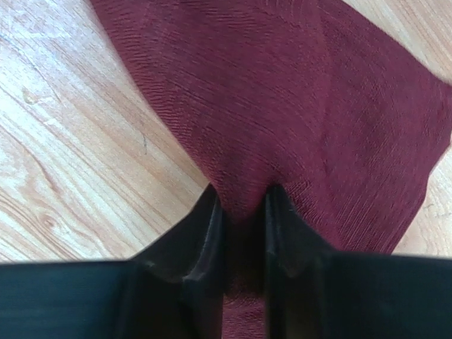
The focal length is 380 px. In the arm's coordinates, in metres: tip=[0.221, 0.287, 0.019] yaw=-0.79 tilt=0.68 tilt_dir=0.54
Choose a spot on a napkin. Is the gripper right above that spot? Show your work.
Napkin: pixel (295, 89)
Spot straight below the gripper: (237, 187)
Error right in the image ~ 0.021 m
Error up in the image ~ 0.040 m
Image right, in the arm's axes = (cos(yaw), sin(yaw)) = (cos(-0.79), sin(-0.79)) = (0.704, -0.710)
Image up, in the arm's axes = (-sin(yaw), cos(yaw)) = (0.710, 0.704)
Move = error right * image right + error up * image up = 0.021 * (0.704, -0.710) + 0.040 * (0.710, 0.704) = (0.043, 0.013) m
Goal = tip + move = (0.221, 0.287) + (0.043, 0.013) = (0.264, 0.300) m
Length of the move = sqrt(0.043**2 + 0.013**2) = 0.045 m
Lined up (within 0.02 m)? 0.045 >= 0.02, so no
